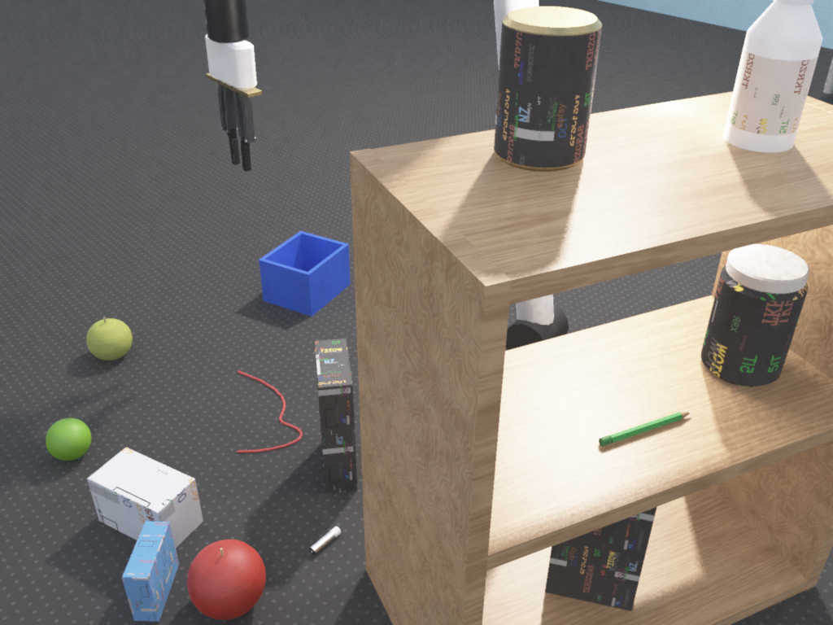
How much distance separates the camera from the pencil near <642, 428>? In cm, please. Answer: 74.4
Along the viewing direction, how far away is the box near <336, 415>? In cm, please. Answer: 97.7
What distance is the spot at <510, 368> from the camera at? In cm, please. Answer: 83.2
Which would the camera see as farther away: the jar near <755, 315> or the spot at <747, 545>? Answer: spot at <747, 545>
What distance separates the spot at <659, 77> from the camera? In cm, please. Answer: 258.1
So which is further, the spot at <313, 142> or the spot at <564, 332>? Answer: spot at <313, 142>
